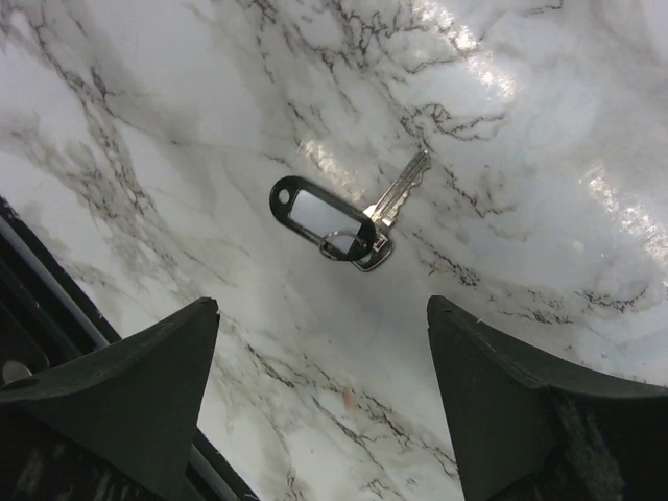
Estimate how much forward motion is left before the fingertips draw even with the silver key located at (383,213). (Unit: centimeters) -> 3.5 cm
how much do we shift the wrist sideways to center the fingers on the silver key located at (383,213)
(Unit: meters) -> right by 0.025 m
